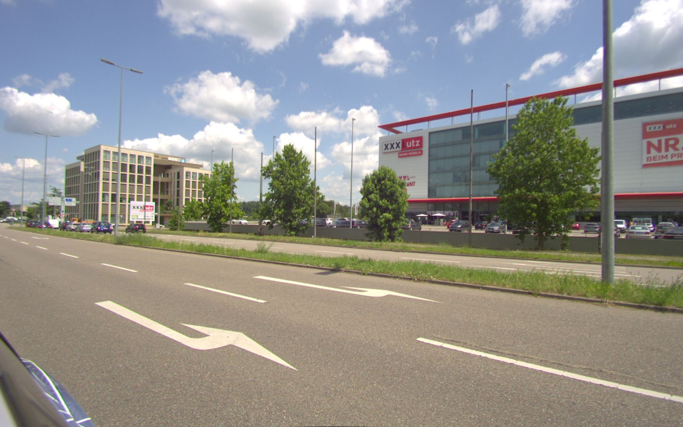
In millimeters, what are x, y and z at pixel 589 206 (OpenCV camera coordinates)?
(15645, -334, 21907)

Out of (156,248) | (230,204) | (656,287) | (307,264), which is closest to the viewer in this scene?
(656,287)

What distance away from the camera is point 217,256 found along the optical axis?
13.8 m

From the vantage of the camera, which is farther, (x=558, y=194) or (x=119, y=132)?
(x=119, y=132)

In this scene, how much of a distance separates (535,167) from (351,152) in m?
23.5

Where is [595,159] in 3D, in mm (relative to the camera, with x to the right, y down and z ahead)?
(15774, -3116, 21604)

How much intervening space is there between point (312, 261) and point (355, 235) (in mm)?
30425

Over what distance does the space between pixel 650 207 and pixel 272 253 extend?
77.3m

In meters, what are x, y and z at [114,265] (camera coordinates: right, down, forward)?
(-7.47, 1.73, 11.92)

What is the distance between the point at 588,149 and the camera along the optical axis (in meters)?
22.0

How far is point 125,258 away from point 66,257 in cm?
279

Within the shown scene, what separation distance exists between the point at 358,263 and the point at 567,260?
13.0 m

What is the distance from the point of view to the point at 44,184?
45.2 m

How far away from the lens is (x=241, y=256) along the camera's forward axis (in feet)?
43.1

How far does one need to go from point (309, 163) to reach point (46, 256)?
95.0 feet

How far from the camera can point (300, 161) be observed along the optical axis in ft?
135

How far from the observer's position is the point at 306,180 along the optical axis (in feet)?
133

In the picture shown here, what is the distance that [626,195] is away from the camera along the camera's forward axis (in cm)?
6170

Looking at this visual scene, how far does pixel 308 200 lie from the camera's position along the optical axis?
41.0 m

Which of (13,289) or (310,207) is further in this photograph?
(310,207)

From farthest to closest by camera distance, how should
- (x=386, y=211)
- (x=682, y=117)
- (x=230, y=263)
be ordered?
(x=682, y=117)
(x=386, y=211)
(x=230, y=263)

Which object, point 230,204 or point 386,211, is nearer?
point 386,211

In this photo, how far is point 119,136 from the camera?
25.0m
